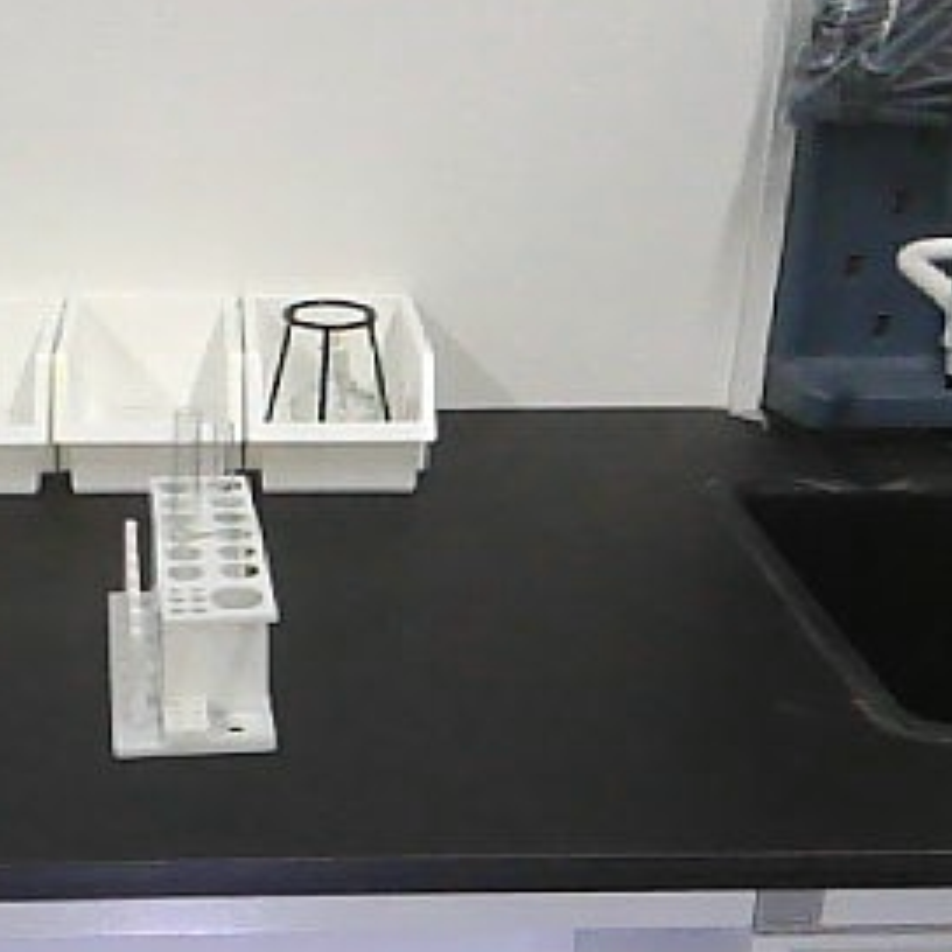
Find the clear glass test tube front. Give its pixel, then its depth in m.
(187, 477), 1.172 m
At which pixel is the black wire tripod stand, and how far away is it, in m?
(292, 320), 1.548 m
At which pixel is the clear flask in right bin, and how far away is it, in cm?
(351, 390), 152.7 cm
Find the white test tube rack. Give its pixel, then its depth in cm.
(187, 666), 106.9 cm
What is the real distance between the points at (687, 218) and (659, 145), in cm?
7.4
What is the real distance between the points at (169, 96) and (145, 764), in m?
0.71
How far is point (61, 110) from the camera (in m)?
1.50
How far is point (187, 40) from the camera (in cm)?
147.6
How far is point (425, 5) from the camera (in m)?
1.48
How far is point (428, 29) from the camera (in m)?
1.48
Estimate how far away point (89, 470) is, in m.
1.41
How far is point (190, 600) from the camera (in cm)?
103.9
